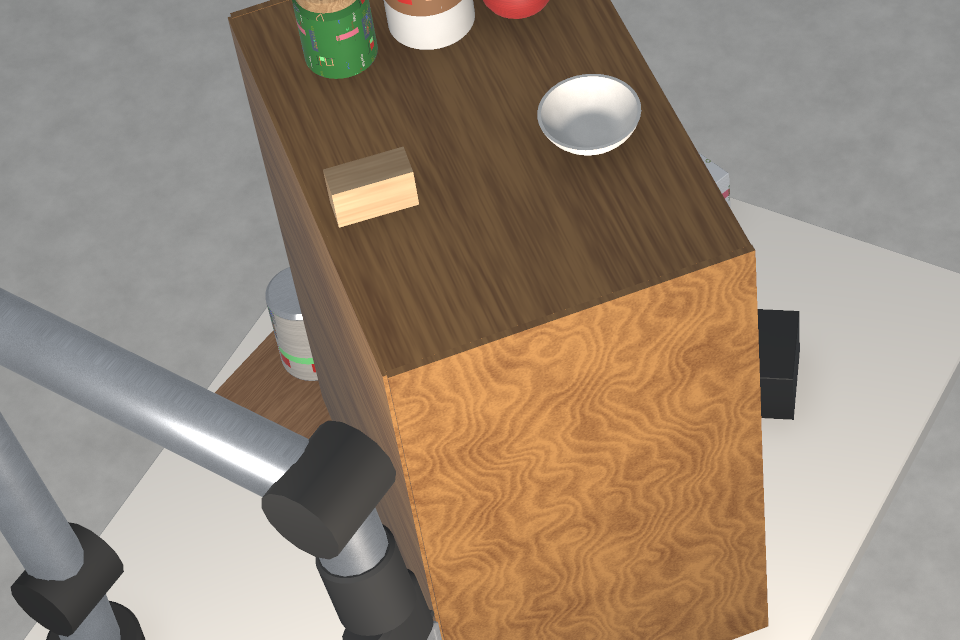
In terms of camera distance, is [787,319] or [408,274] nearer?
[408,274]

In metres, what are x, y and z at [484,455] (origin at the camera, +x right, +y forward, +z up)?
(0.004, 2.147, -0.111)

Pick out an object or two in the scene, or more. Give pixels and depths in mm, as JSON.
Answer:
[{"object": "block", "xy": [371, 186], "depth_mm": 2108}]

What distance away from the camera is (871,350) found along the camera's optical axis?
2.697 m

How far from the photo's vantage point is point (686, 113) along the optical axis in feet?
12.864

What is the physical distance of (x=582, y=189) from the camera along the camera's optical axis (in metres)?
2.132

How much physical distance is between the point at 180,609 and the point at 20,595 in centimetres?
20.2

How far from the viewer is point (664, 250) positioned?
208.2cm

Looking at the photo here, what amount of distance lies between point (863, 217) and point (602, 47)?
5.232 feet

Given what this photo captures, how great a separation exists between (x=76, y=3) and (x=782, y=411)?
6.325ft

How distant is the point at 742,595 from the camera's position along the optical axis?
8.026ft

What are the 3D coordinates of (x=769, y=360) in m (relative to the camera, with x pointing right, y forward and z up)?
(0.289, 2.617, -0.040)

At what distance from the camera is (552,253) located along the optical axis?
82.38 inches

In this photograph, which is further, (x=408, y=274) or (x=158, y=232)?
(x=158, y=232)

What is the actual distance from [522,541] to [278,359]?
590 millimetres

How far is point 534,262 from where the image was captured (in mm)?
2089

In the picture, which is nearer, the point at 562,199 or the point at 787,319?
the point at 562,199

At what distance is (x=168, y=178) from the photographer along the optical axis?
3948 mm
